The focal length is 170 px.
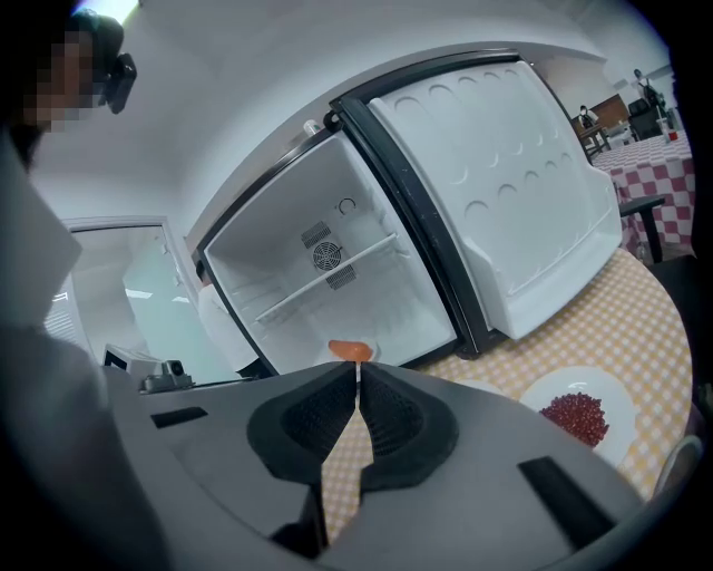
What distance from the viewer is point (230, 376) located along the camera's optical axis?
1.169 m

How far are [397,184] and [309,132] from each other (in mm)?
428

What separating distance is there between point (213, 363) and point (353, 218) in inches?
65.29

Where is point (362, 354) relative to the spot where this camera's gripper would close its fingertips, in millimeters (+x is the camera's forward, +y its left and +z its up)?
(223, -17, -97)

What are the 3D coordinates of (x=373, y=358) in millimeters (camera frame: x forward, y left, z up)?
(332, -33, -161)

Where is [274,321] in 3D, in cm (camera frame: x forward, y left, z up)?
(40.9, 21.8, -10.6)

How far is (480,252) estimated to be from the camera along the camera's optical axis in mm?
165

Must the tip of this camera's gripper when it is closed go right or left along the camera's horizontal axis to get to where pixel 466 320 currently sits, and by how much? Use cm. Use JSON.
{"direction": "right", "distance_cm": 16.9}

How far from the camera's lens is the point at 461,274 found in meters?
0.204

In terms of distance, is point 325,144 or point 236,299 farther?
point 236,299

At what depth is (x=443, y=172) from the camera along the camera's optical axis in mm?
179

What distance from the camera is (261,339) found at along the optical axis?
346 mm

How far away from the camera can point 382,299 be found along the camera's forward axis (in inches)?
19.53

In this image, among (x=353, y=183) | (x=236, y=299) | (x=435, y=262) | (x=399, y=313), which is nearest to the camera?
(x=435, y=262)

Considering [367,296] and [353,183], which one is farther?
[367,296]

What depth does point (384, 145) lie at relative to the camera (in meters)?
0.179

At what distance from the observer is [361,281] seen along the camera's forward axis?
496 millimetres

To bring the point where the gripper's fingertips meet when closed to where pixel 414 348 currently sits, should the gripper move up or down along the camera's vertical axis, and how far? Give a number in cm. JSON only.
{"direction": "down", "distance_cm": 8.1}

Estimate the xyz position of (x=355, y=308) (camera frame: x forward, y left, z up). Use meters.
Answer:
(0.514, 0.006, -0.083)

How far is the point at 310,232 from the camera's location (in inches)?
19.01

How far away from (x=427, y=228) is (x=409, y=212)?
0.103 ft

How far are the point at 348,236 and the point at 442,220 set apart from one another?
313 millimetres

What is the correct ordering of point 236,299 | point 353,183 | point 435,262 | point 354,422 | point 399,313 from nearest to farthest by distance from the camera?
point 435,262 → point 354,422 → point 236,299 → point 353,183 → point 399,313

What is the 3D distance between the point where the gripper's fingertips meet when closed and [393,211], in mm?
225

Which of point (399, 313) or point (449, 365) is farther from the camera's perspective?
point (399, 313)

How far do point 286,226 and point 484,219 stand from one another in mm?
467

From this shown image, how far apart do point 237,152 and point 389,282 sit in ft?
5.318
